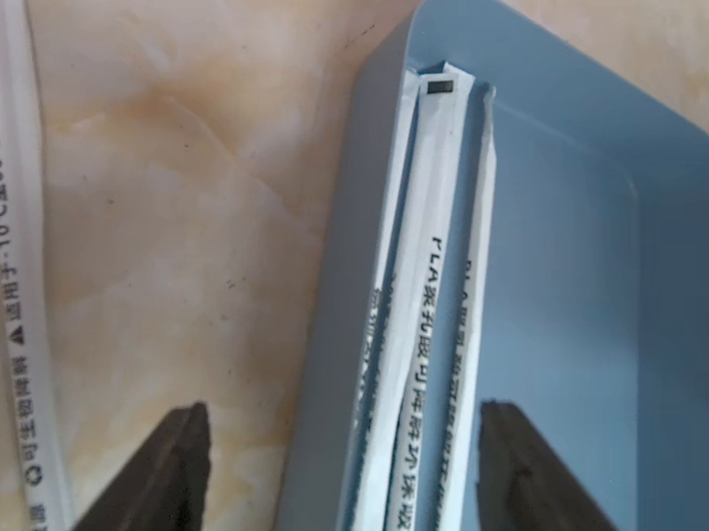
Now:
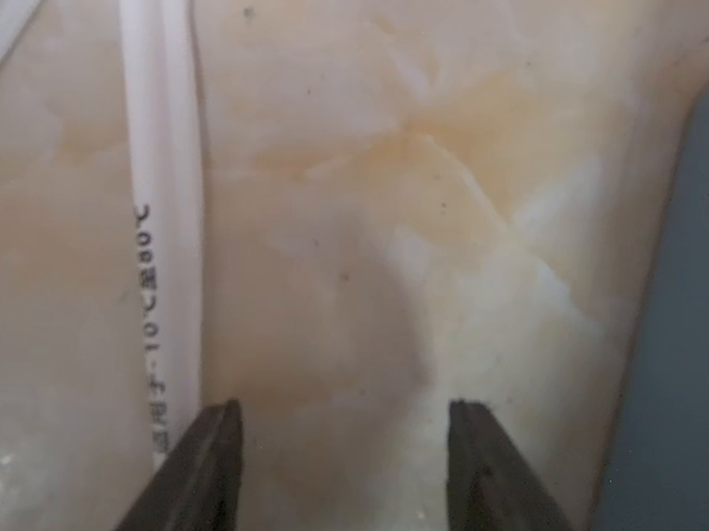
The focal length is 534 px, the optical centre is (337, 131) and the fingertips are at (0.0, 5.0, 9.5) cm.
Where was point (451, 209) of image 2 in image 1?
[192, 149]
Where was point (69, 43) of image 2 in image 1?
out of view
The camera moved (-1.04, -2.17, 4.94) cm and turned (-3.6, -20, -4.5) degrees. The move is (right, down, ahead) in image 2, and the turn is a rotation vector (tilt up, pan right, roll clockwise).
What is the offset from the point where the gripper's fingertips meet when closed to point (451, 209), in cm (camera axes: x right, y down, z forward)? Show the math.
Same point in image 1: (192, 149)
Lens distortion: small
With the camera's turn undone = (192, 149) rotated by (3.6, 20, 4.5) degrees = (382, 111)
Disparity in y = 111 - 209 = -98 px
Pixels from centre = 111 - 131 = -20 px
Depth = (focal length * move down - pixels from centre * move ahead) / disparity = (534 * (-2.17) - (-20) * 4.94) / (-98) = (-1158.78 - (-98.8)) / (-98) = -1059.98 / (-98) = 10.8 cm
Right of the camera = (x - centre x) * depth / focal length = (451 - 337) * 10.8 / 534 = 2.3 cm
Down from the camera = (y - centre y) * depth / focal length = (209 - 131) * 10.8 / 534 = 1.6 cm
From the fingertips = (right, down, depth) - fingertips = (2.3, 1.6, 10.8) - (0.0, 5.0, 9.5) = (2.3, -3.4, 1.3) cm
Between the fingers? no
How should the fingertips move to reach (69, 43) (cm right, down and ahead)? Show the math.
Same point in image 1: out of view, so can't triangulate
Depth by eye ≈ 9.8 cm
Right of the camera = (x - centre x) * depth / focal length = (69 - 337) * 9.8 / 534 = -4.9 cm
Down from the camera = (y - centre y) * depth / focal length = (43 - 131) * 9.8 / 534 = -1.6 cm
From the fingertips = (right, down, depth) - fingertips = (-4.9, -1.6, 9.8) - (0.0, 5.0, 9.5) = (-4.9, -6.6, 0.3) cm
Between the fingers? no
